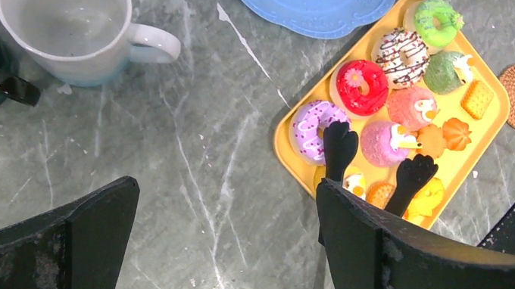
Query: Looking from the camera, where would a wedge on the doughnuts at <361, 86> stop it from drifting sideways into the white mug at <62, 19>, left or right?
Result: left
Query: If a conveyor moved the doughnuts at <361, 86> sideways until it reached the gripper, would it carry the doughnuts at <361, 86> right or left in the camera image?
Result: left
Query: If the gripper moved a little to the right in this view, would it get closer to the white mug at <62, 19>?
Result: no
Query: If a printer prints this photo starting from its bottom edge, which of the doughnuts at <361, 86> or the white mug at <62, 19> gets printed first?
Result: the doughnuts
